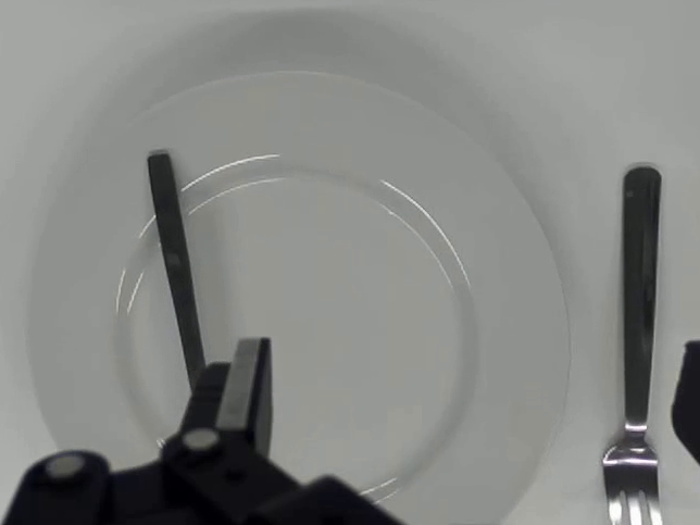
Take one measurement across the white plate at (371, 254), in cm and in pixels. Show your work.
True size ≈ 24.5 cm
Edges: (43, 230), (566, 343)
Apparent size = √((566 - 43)² + (343 - 230)²) = 535 px
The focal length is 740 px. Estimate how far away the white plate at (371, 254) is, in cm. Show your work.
Distance from the camera = focal length · true size / apparent size = 740 · 24.5 / 535 = 33.9 cm
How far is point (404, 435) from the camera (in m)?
0.362
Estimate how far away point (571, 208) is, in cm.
34.0
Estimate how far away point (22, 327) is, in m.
0.388
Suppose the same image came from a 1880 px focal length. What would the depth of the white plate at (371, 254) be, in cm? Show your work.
Distance from the camera = focal length · true size / apparent size = 1880 · 24.5 / 535 = 86.1 cm
